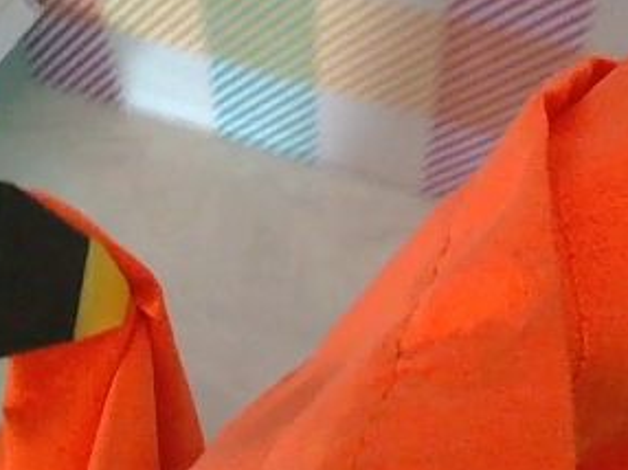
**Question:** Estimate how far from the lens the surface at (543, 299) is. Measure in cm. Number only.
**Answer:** 7.3

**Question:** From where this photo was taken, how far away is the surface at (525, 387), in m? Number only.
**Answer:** 0.069

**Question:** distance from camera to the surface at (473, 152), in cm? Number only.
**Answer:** 61.7

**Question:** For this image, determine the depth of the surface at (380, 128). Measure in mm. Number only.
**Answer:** 638

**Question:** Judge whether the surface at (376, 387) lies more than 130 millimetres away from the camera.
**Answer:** No

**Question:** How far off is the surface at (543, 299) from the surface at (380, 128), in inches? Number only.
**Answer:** 22.5

